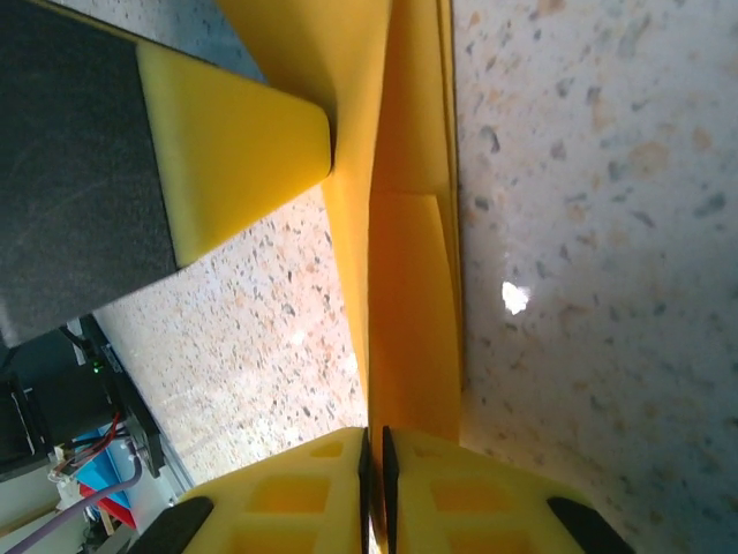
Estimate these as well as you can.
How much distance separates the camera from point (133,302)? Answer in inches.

12.0 inches

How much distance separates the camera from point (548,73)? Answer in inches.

2.5 inches

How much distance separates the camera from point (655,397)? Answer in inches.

2.5 inches

